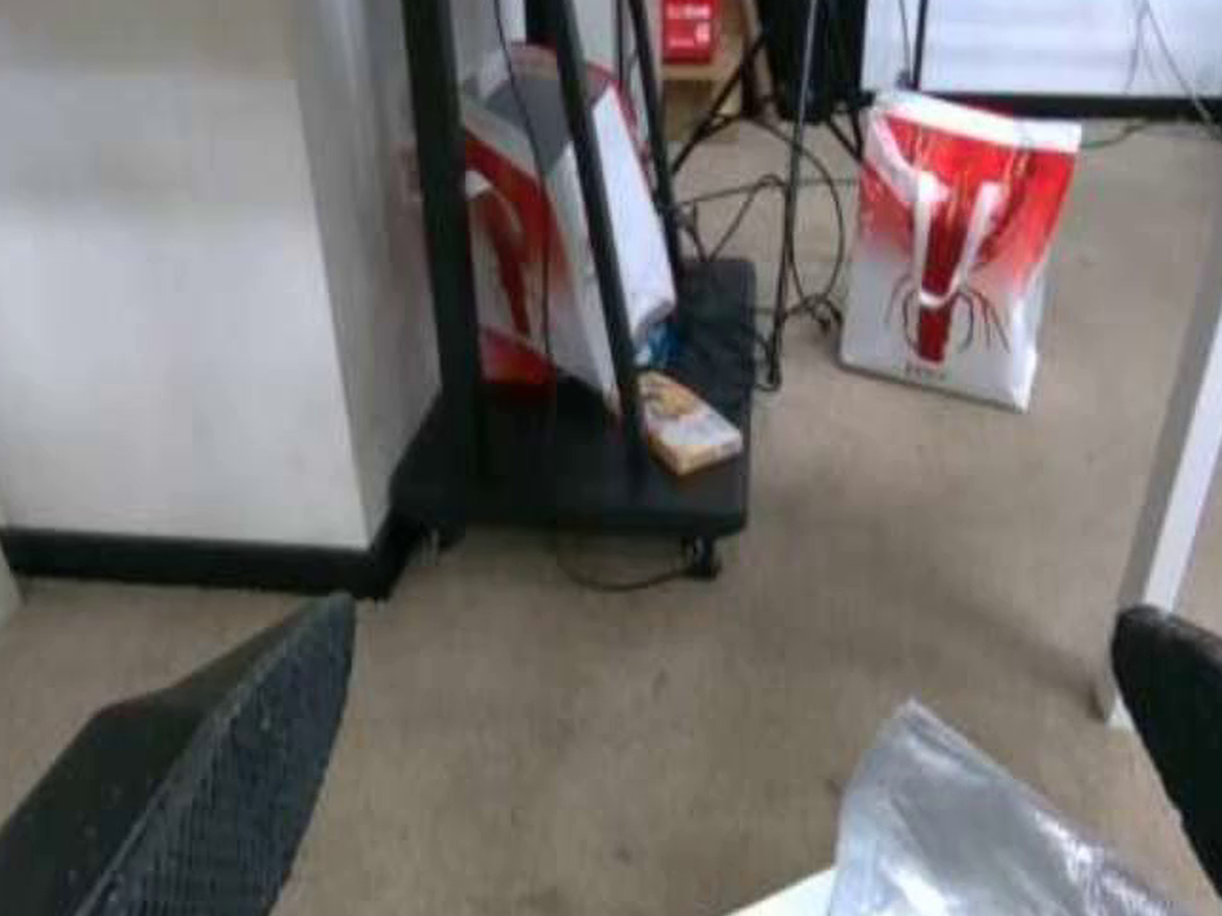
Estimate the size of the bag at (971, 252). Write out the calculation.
Actual span ≈ 26.0 cm
Opposite edges: (857, 230), (1044, 266)
Span in the image = √((1044 - 857)² + (266 - 230)²) = 190 px
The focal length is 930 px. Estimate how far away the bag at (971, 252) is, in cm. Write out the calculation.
Distance = focal length × actual span / span in the image = 930 × 26.0 / 190 = 127.3 cm
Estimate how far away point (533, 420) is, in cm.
116.1
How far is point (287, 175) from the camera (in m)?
0.857
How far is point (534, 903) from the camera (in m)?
0.759
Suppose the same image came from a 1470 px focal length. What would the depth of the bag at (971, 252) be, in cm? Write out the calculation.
Distance = focal length × actual span / span in the image = 1470 × 26.0 / 190 = 201.2 cm
